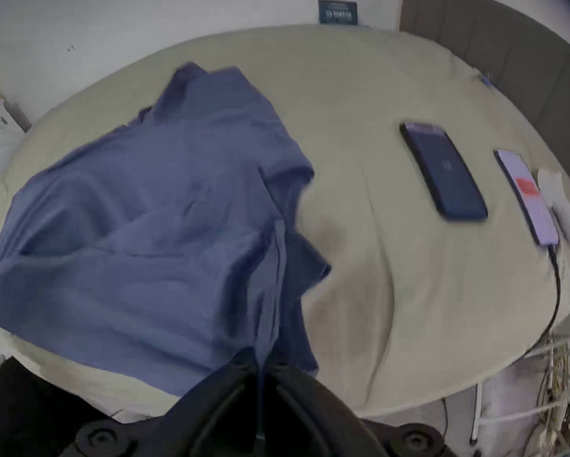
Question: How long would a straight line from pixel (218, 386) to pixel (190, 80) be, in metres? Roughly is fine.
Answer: Approximately 0.38 metres.

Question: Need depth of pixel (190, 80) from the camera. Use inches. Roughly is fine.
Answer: 11 inches.

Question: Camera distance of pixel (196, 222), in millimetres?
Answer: The depth is 187 millimetres.

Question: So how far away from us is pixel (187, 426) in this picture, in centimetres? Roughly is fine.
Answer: That's 4 centimetres.

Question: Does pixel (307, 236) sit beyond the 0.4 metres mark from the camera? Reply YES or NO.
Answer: NO

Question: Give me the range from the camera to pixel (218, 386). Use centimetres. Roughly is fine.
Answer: I'd estimate 6 centimetres.

